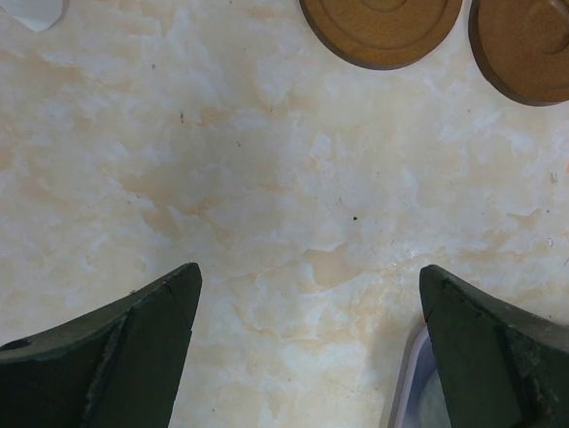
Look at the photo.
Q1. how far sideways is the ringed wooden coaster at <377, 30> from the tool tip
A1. right: 4.2 centimeters

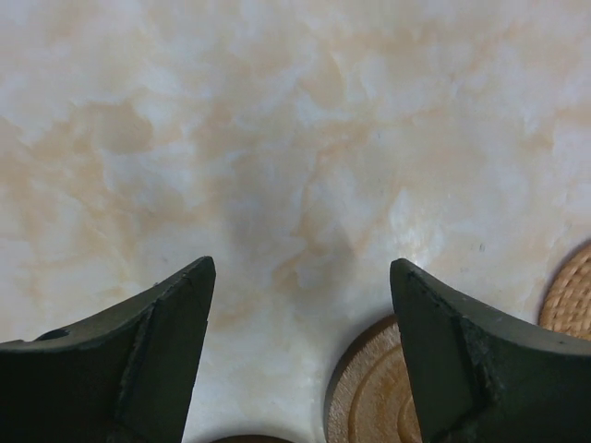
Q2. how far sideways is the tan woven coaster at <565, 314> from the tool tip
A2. right: 13.5 centimeters

